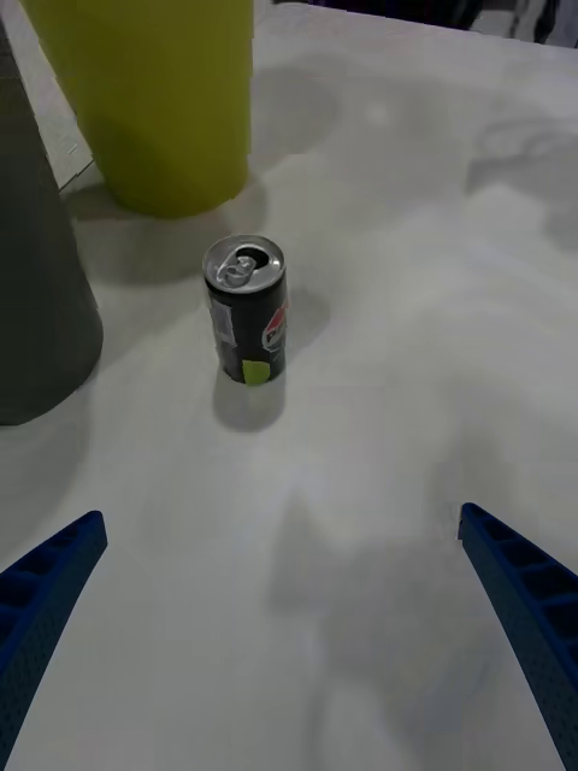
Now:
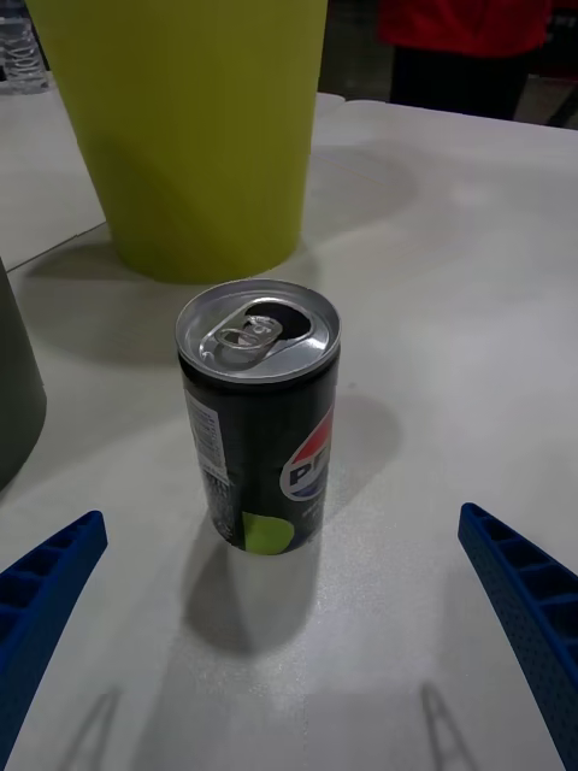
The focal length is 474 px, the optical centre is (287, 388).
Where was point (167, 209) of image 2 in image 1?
[154, 164]
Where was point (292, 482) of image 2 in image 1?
[267, 341]
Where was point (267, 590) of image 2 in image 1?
[260, 402]
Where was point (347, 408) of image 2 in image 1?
[295, 299]
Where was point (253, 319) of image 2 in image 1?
[240, 259]
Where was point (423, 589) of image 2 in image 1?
[341, 392]
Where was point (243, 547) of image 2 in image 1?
[243, 381]
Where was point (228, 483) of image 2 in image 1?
[235, 345]
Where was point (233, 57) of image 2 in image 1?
[194, 56]
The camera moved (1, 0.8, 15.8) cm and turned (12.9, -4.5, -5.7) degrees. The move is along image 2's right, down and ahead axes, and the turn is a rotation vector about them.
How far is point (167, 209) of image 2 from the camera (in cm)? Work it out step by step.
Same point in image 1: (154, 164)
Lens distortion: small
With the camera's turn undone = (154, 164) rotated by (-12.9, 4.5, 5.7) degrees = (218, 277)
Shift in y = 277 - 209 = 68 px
Pixels from centre = 277 - 388 = -111 px
Depth = (focal length · move down - pixels from centre · move ahead) / shift = (474 · 0.8 - (-111) · 15.8) / 68 = (379.2 - (-1753.8)) / 68 = 2133 / 68 = 31.4 cm
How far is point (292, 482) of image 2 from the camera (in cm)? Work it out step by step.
Same point in image 1: (267, 341)
Lens distortion: small
With the camera's turn undone = (267, 341) rotated by (-12.9, 4.5, 5.7) degrees = (304, 448)
Shift in y = 448 - 482 = -34 px
Pixels from centre = 448 - 388 = 60 px
Depth = (focal length · move down - pixels from centre · move ahead) / shift = (474 · 0.8 - 60 · 15.8) / (-34) = (379.2 - 948) / (-34) = -568.8 / (-34) = 16.7 cm
